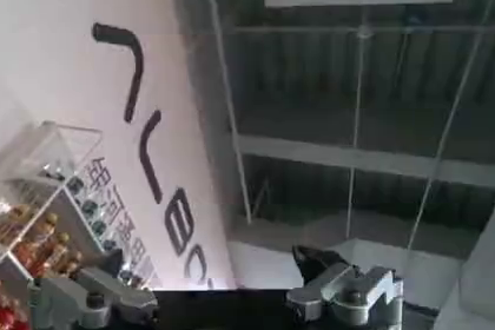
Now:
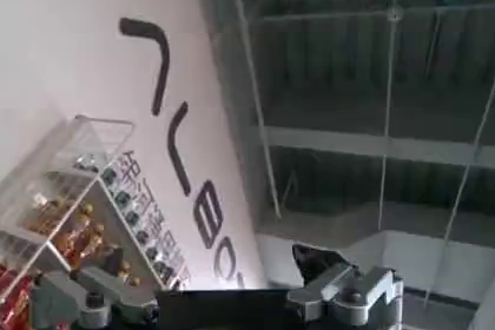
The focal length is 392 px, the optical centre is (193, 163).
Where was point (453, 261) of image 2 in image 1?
[415, 269]
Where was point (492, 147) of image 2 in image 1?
[452, 162]
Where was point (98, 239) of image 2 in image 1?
[62, 249]
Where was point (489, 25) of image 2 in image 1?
[451, 46]
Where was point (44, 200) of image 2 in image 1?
[6, 208]
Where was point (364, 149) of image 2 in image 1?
[333, 160]
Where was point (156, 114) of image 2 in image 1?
[128, 122]
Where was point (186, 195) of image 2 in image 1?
[158, 202]
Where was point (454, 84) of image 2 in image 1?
[419, 100]
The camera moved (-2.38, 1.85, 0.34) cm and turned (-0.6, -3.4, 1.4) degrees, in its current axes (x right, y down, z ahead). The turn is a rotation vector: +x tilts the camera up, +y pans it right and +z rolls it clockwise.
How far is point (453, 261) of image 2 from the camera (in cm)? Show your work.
Same point in image 1: (415, 269)
Lens distortion: small
Without the rotation = (415, 269) rotated by (0.6, 3.4, -1.4) degrees = (449, 262)
Disparity in x = 449 − 453 = -4 px, too small to triangulate
Estimated depth ≈ 249.3 cm
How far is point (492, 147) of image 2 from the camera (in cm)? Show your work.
Same point in image 1: (452, 162)
Lens distortion: small
Without the rotation = (452, 162) rotated by (0.6, 3.4, -1.4) degrees = (487, 151)
Disparity in x = 487 − 492 = -5 px, too small to triangulate
Estimated depth ≈ 188.6 cm
